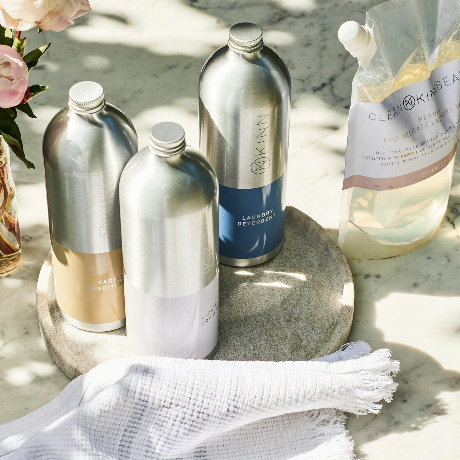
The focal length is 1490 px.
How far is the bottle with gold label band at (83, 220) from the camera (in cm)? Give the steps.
Edge pixels: (90, 81), (90, 330)
Actual size ≈ 22.4 cm
Size in the image = 330 - 81 = 249 px
Distance = focal length · actual size / size in the image = 1490 · 22.4 / 249 = 134.0 cm
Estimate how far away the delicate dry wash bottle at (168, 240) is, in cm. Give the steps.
Edge pixels: (168, 121), (168, 357)
Actual size ≈ 20.7 cm
Size in the image = 357 - 121 = 236 px
Distance = focal length · actual size / size in the image = 1490 · 20.7 / 236 = 130.7 cm
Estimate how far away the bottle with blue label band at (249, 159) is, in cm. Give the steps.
Edge pixels: (243, 22), (243, 266)
Actual size ≈ 23.1 cm
Size in the image = 266 - 22 = 244 px
Distance = focal length · actual size / size in the image = 1490 · 23.1 / 244 = 141.1 cm
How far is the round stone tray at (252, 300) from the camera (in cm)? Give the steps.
Edge pixels: (41, 336), (351, 272)
Actual size ≈ 31.3 cm
Size in the image = √((351 - 41)² + (336 - 272)²) = 317 px
Distance = focal length · actual size / size in the image = 1490 · 31.3 / 317 = 147.1 cm
